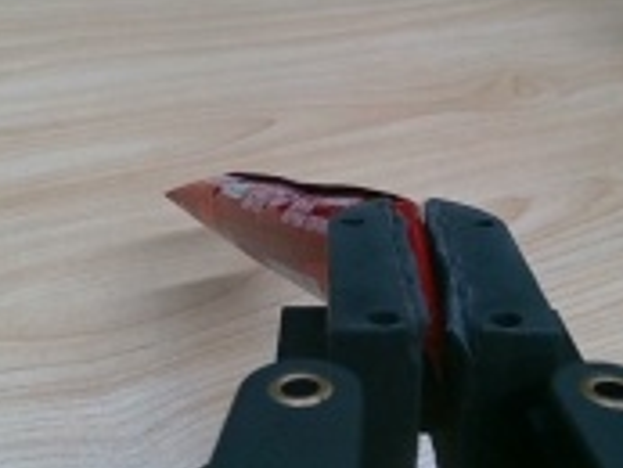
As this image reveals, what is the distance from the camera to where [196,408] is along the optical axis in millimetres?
193

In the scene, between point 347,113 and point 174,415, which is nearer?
point 174,415

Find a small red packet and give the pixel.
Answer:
[279, 217]

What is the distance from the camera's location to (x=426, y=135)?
0.279 m

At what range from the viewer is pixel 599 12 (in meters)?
0.357

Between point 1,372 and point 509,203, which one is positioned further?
point 509,203

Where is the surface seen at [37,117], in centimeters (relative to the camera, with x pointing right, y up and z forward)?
(-9.2, 4.0, 26.6)

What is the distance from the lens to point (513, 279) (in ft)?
0.289

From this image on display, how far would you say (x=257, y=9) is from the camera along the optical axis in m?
0.328

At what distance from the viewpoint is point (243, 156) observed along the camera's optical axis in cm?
26.1

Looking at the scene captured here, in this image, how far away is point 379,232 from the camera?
10.4 centimetres

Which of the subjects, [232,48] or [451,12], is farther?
[451,12]

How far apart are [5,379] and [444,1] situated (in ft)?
0.819

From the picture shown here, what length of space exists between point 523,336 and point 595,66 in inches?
10.87

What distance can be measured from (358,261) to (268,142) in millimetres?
177

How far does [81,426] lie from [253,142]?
0.381 feet

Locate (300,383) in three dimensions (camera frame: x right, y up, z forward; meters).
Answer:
(-0.001, -0.014, 0.074)

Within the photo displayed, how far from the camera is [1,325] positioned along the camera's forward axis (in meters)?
0.205
